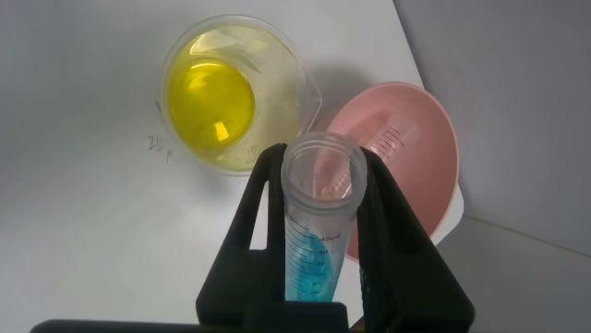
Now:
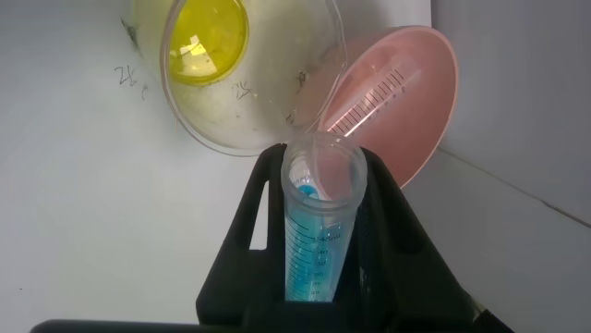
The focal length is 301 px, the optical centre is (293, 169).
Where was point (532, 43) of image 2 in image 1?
[517, 90]
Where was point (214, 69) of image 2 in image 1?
[227, 136]
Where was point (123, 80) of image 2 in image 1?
[152, 146]
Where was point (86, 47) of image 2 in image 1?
[127, 122]
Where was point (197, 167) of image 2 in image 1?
[213, 228]
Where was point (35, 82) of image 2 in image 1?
[87, 149]
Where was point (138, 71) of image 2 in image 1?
[165, 140]
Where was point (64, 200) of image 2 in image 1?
[91, 254]
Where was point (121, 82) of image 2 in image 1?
[150, 148]
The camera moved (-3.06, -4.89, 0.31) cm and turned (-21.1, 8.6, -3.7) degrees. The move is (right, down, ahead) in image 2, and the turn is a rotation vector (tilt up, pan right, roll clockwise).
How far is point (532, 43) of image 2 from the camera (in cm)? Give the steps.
In image 1: (517, 90)
Lens distortion: small
Without the rotation = (517, 90) rotated by (21.1, -8.6, 3.7) degrees = (491, -16)
Disparity in y = -16 - 43 = -59 px
Pixels from centre = -16 - 169 = -185 px
Depth = (focal length * move down - pixels from centre * move ahead) / disparity = (301 * (-4.89) - (-185) * 0.31) / (-59) = (-1471.89 - (-57.35)) / (-59) = -1414.54 / (-59) = 24.0 cm
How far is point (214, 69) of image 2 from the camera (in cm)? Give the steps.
In image 1: (227, 136)
Lens distortion: small
Without the rotation = (227, 136) rotated by (21.1, -8.6, 3.7) degrees = (172, 1)
Disparity in y = 1 - 69 = -68 px
Pixels from centre = 1 - 169 = -168 px
Depth = (focal length * move down - pixels from centre * move ahead) / disparity = (301 * (-4.89) - (-168) * 0.31) / (-68) = (-1471.89 - (-52.08)) / (-68) = -1419.81 / (-68) = 20.9 cm
